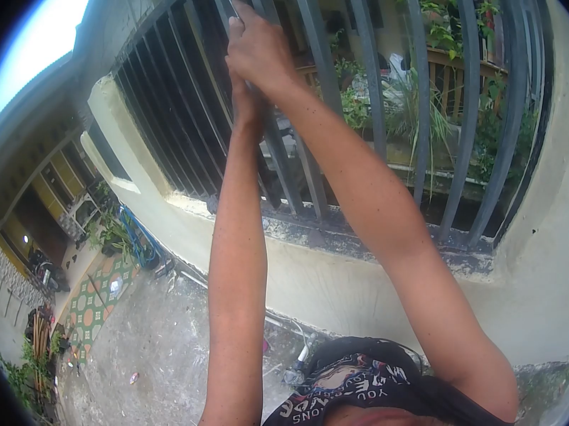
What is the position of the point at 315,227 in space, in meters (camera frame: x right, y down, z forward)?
(0.070, 0.033, 0.497)

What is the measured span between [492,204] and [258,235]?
361 mm

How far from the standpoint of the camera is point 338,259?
17.41 inches

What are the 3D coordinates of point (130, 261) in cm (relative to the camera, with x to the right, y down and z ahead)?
(-235.4, 72.0, 266.1)

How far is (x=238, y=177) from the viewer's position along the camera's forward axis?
29.5cm

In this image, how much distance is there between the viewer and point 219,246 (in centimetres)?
27.6

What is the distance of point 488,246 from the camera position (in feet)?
0.936

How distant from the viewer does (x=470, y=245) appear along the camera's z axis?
294 mm

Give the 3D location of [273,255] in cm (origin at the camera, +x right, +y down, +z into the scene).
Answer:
(-2.9, 11.3, 58.4)

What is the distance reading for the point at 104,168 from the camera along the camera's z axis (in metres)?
1.735

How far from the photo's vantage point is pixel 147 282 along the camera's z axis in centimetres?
248.6

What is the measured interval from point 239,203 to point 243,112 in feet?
0.431

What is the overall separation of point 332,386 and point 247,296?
235 millimetres

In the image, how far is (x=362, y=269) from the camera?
0.423m

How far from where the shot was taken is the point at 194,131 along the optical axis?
0.479 meters
